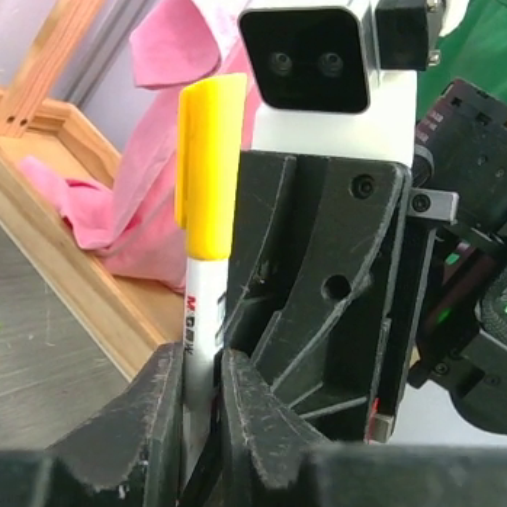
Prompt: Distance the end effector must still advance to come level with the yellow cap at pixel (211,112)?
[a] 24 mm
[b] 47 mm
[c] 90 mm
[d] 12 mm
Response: a

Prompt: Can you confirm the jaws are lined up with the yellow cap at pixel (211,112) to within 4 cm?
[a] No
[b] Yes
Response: a

